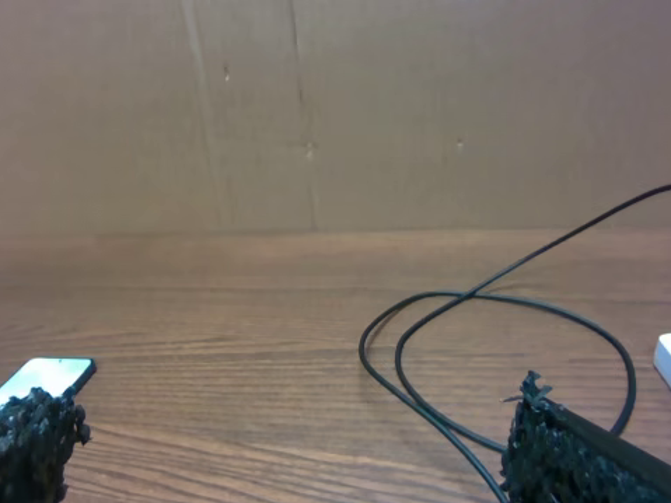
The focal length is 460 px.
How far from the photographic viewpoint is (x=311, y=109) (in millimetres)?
594

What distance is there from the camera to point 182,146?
2.120 feet

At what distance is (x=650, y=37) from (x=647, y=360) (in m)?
0.348

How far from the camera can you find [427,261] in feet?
1.804

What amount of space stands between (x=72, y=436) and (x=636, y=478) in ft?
0.328

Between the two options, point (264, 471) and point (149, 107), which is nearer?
point (264, 471)

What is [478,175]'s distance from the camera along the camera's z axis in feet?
1.945

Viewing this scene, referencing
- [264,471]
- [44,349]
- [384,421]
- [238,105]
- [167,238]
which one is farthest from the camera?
[167,238]

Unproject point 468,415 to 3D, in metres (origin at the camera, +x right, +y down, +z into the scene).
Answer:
(0.094, 0.117, 0.334)

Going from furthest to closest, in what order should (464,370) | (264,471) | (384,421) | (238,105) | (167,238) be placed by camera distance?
(167,238) → (238,105) → (464,370) → (384,421) → (264,471)

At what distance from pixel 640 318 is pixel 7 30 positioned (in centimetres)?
86.2

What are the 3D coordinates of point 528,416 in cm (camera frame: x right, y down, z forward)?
(3.8, 3.3, 9.3)

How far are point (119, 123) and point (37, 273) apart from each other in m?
0.251

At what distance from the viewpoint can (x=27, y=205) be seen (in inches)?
29.28

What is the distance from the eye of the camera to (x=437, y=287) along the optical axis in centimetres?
49.2

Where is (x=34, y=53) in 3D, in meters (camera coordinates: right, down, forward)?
(-0.444, -0.292, 0.628)

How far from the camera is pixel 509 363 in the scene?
380 millimetres

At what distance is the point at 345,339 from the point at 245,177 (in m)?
0.325

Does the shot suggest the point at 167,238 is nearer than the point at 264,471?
No

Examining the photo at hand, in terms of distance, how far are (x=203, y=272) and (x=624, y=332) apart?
1.475ft

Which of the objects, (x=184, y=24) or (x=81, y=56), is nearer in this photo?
(x=184, y=24)

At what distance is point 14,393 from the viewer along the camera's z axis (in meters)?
0.377

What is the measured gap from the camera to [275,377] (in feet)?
1.258
